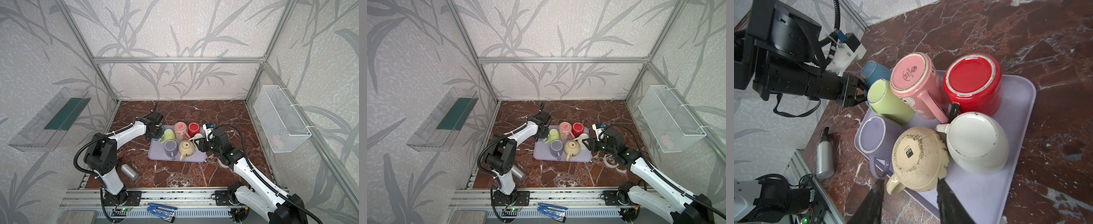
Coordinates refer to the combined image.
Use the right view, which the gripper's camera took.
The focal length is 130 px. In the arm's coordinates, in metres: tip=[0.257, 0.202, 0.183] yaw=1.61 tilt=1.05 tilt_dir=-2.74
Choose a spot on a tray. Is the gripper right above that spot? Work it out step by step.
Tray: at (986, 193)
Spot straight below the gripper: (958, 183)
Gap right in the picture ≈ 0.041 m
Gap up in the picture ≈ -0.014 m
Picture right, in the arm's axes = (cos(yaw), sin(yaw)) = (cos(1.61), sin(1.61)) = (-0.039, 0.999)
Picture up, in the arm's axes = (-sin(yaw), cos(yaw)) = (-0.999, -0.039)
Move = gap right × picture right + gap up × picture up = 0.041 × (-0.039, 0.999) + (-0.014) × (-0.999, -0.039) = (0.012, 0.042) m
New position = tip + move = (0.257, 0.202) + (0.012, 0.042) = (0.269, 0.244) m
Distance to move = √(0.012² + 0.042²) = 0.044 m
Lined up (within 0.02 m)? 0.044 ≥ 0.02, so no
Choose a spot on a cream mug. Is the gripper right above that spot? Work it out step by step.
Cream mug: at (918, 158)
Spot straight below the gripper: (958, 183)
Gap right in the picture ≈ -0.031 m
Gap up in the picture ≈ 0.030 m
Picture right, in the arm's axes = (cos(yaw), sin(yaw)) = (cos(1.61), sin(1.61)) = (-0.039, 0.999)
Picture up, in the arm's axes = (-sin(yaw), cos(yaw)) = (-0.999, -0.039)
Move = gap right × picture right + gap up × picture up = -0.031 × (-0.039, 0.999) + 0.030 × (-0.999, -0.039) = (-0.029, -0.032) m
New position = tip + move = (0.257, 0.202) + (-0.029, -0.032) = (0.228, 0.170) m
Distance to move = √((-0.029)² + (-0.032)²) = 0.043 m
Lined up (within 0.02 m)? 0.043 ≥ 0.02, so no
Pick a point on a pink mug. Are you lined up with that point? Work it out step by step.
Pink mug: at (914, 83)
Spot straight below the gripper: (958, 183)
Gap right in the picture ≈ -0.019 m
Gap up in the picture ≈ 0.136 m
Picture right, in the arm's axes = (cos(yaw), sin(yaw)) = (cos(1.61), sin(1.61)) = (-0.039, 0.999)
Picture up, in the arm's axes = (-sin(yaw), cos(yaw)) = (-0.999, -0.039)
Move = gap right × picture right + gap up × picture up = -0.019 × (-0.039, 0.999) + 0.136 × (-0.999, -0.039) = (-0.135, -0.024) m
New position = tip + move = (0.257, 0.202) + (-0.135, -0.024) = (0.122, 0.178) m
Distance to move = √((-0.135)² + (-0.024)²) = 0.137 m
Lined up (within 0.02 m)? 0.137 ≥ 0.02, so no
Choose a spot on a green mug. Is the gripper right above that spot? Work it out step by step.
Green mug: at (889, 101)
Spot straight below the gripper: (958, 183)
Gap right in the picture ≈ -0.093 m
Gap up in the picture ≈ 0.143 m
Picture right, in the arm's axes = (cos(yaw), sin(yaw)) = (cos(1.61), sin(1.61)) = (-0.039, 0.999)
Picture up, in the arm's axes = (-sin(yaw), cos(yaw)) = (-0.999, -0.039)
Move = gap right × picture right + gap up × picture up = -0.093 × (-0.039, 0.999) + 0.143 × (-0.999, -0.039) = (-0.139, -0.098) m
New position = tip + move = (0.257, 0.202) + (-0.139, -0.098) = (0.118, 0.104) m
Distance to move = √((-0.139)² + (-0.098)²) = 0.170 m
Lined up (within 0.02 m)? 0.170 ≥ 0.02, so no
